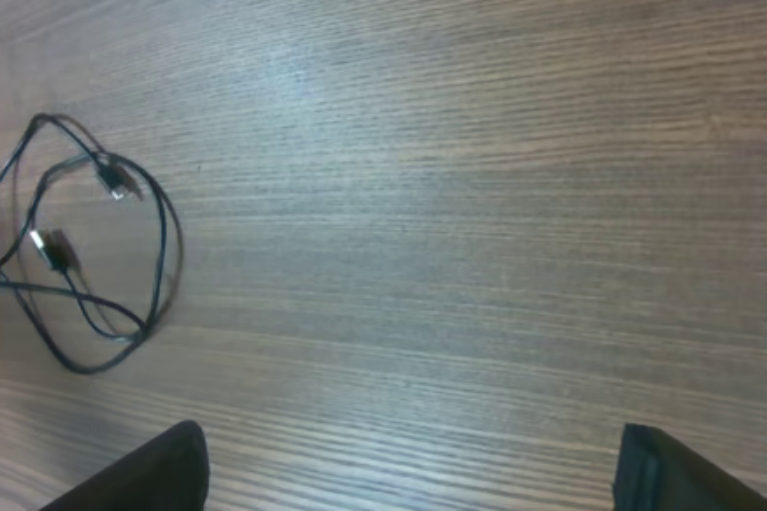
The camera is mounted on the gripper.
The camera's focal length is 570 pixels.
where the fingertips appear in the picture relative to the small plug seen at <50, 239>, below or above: below
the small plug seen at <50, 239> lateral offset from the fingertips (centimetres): 25 to the left
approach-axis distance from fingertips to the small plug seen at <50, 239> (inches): 11
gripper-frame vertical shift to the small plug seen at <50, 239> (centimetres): 8 down
